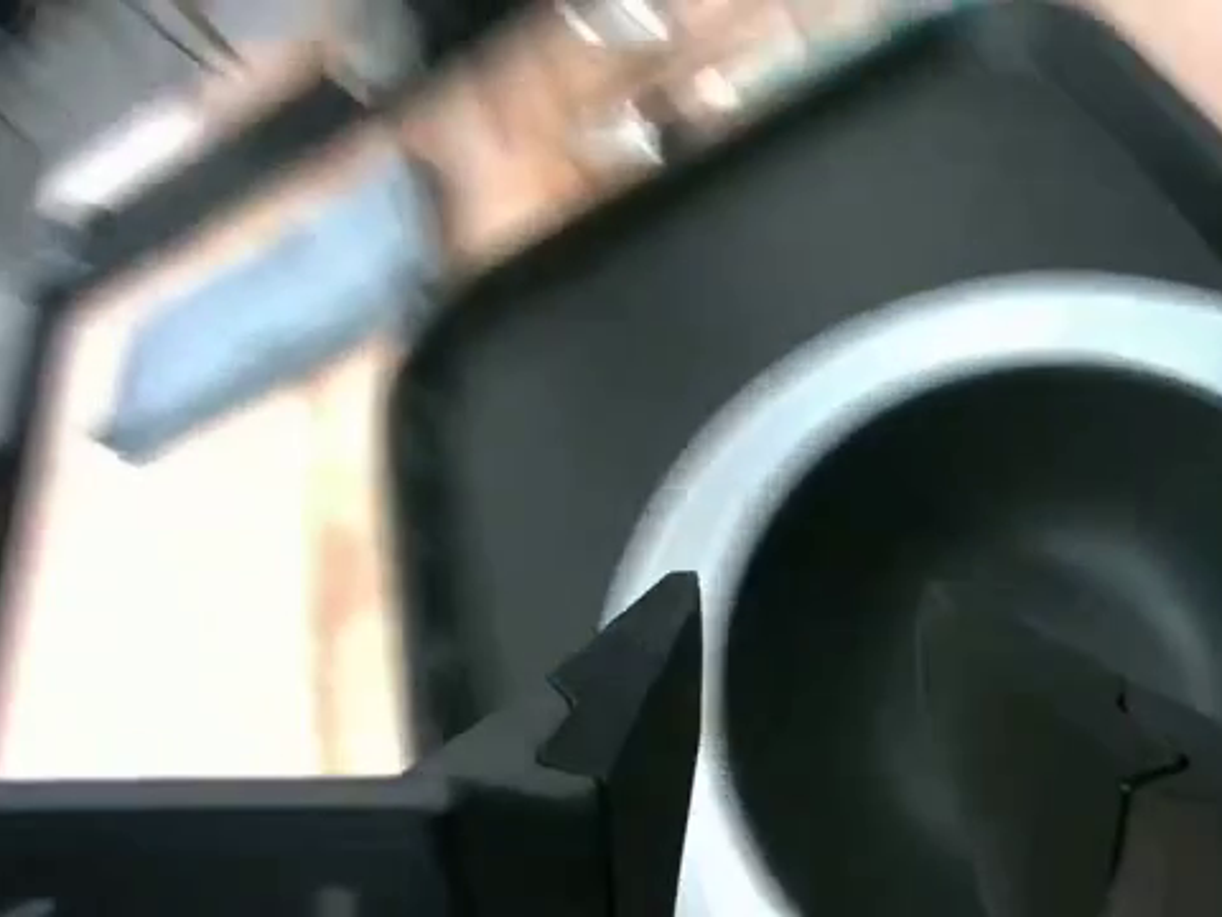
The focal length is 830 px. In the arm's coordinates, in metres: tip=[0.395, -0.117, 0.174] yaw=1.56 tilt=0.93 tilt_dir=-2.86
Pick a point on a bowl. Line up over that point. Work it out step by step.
Bowl: at (1085, 612)
Going straight down, the gripper lands at: (992, 815)
Offset right in the picture ≈ 0.041 m
Offset up in the picture ≈ 0.053 m
Picture right, in the arm's axes = (cos(yaw), sin(yaw)) = (cos(1.56), sin(1.56)) = (0.011, 1.000)
Picture up, in the arm's axes = (-sin(yaw), cos(yaw)) = (-1.000, 0.011)
Move = offset right × picture right + offset up × picture up = 0.041 × (0.011, 1.000) + 0.053 × (-1.000, 0.011) = (-0.053, 0.042) m
Target = tip + move = (0.395, -0.117) + (-0.053, 0.042) = (0.342, -0.075) m
Length of the move = √((-0.053)² + 0.042²) = 0.068 m
Lined up before the move (within 0.02 m)? 0.068 ≥ 0.02, so no
